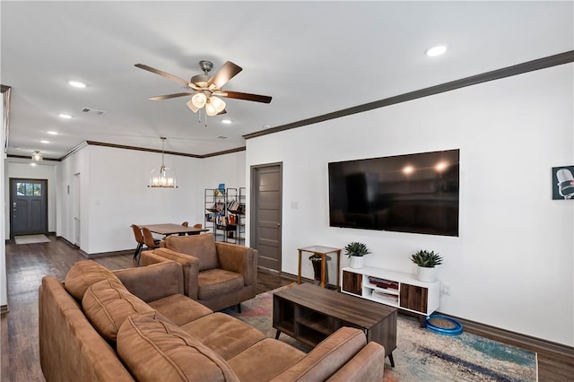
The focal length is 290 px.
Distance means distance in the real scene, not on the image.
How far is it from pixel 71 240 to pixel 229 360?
8537mm

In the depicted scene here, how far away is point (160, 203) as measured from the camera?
769cm

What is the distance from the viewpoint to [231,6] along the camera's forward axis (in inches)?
77.1

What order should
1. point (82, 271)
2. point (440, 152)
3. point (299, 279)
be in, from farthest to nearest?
point (299, 279) > point (440, 152) > point (82, 271)

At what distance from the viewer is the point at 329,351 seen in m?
1.19

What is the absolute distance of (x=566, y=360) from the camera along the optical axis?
8.14 ft

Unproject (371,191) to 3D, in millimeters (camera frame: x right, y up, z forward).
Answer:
(1115, -6, 3773)

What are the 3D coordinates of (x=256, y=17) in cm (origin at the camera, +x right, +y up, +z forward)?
(-22, 126, 208)

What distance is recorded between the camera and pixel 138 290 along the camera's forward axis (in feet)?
8.20

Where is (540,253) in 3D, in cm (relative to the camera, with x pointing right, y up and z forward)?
(238, -58, 269)

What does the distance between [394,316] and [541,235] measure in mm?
1654

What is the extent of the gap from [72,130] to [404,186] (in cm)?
596

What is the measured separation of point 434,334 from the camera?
2.93 metres

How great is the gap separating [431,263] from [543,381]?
48.3 inches

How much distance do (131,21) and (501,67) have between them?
3346mm

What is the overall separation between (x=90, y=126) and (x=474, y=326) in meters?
6.49

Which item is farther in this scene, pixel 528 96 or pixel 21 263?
pixel 21 263

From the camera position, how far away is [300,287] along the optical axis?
2939 mm

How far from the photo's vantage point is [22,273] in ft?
16.9

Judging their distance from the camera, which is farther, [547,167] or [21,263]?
[21,263]

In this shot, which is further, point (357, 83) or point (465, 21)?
point (357, 83)

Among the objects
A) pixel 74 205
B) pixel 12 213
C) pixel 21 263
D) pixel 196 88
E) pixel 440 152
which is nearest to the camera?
pixel 196 88

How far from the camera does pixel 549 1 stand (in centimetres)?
191
